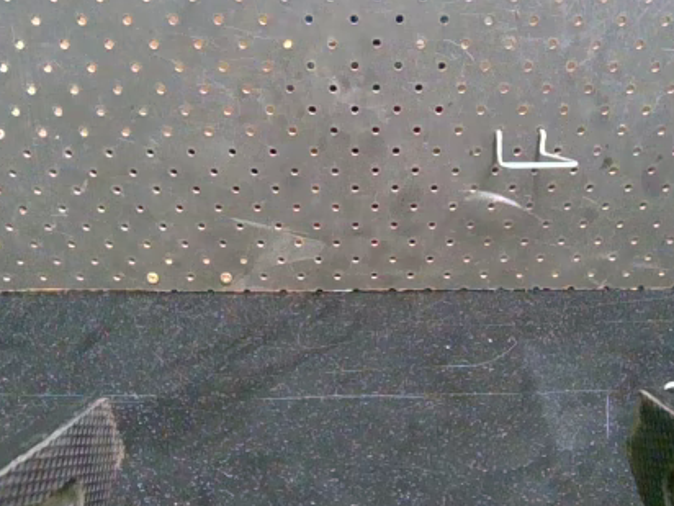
Query: To remove the part of the perforated board at column 154, row 117 from the shot by discarding one half, right or left, which half goes?
Result: Left
Query: Moving the perforated board at column 154, row 117 away from the photo's centre by pushing: which side is the pusher on, left or right?
Result: Right
